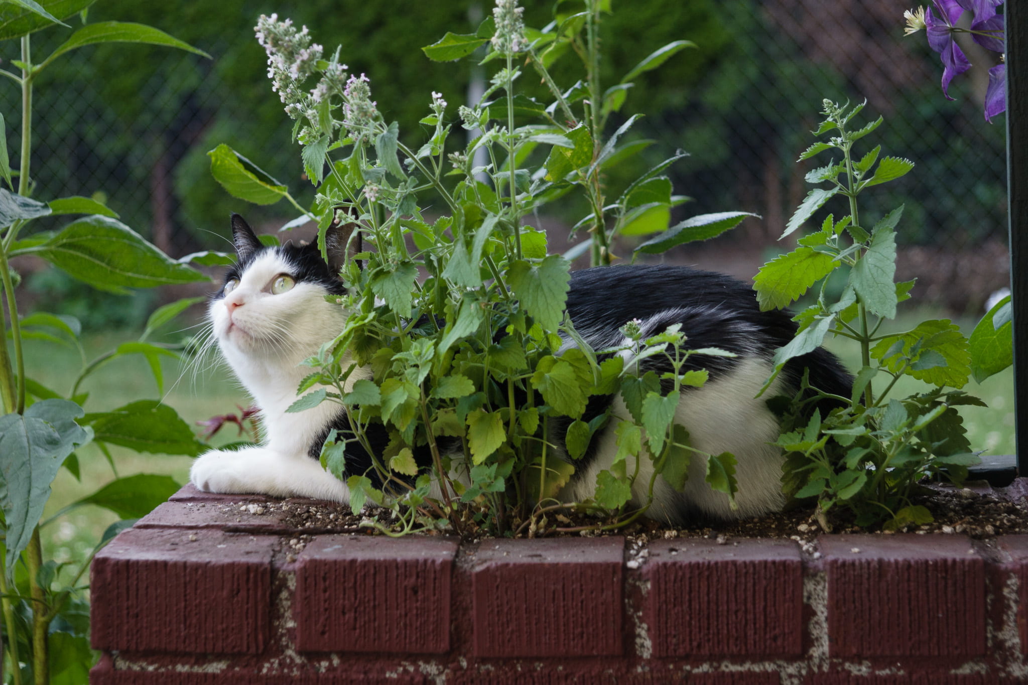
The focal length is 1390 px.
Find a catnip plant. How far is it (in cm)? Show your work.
Pixel: (927, 352)
Endpoints: (825, 100), (890, 528)
Size in pixels = sqrt((890 - 825)^2 + (528 - 100)^2) = 433 px
Physical size: about 23.5 cm
Depth = focal length * physical size / size in pixels = 1390 * 23.5 / 433 = 75.4 cm
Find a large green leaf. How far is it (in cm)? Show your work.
Pixel: (110, 257)
Endpoints: (13, 251), (205, 277)
Size in pixels = sqrt((205 - 13)^2 + (277 - 251)^2) = 194 px
Physical size: about 12.8 cm
Depth = focal length * physical size / size in pixels = 1390 * 12.8 / 194 = 91.7 cm
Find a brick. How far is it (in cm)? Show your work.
Pixel: (183, 592)
Endpoints: (93, 594), (269, 588)
Size in pixels = sqrt((269 - 93)^2 + (594 - 588)^2) = 176 px
Physical size: about 9.1 cm
Depth = focal length * physical size / size in pixels = 1390 * 9.1 / 176 = 71.9 cm
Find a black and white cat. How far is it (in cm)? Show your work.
Pixel: (596, 308)
Endpoints: (226, 360), (848, 390)
Size in pixels = sqrt((848 - 226)^2 + (390 - 360)^2) = 623 px
Physical size: about 38.8 cm
Depth = focal length * physical size / size in pixels = 1390 * 38.8 / 623 = 86.6 cm
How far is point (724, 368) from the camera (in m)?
0.801
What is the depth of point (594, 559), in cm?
70.3
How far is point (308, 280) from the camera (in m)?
0.901
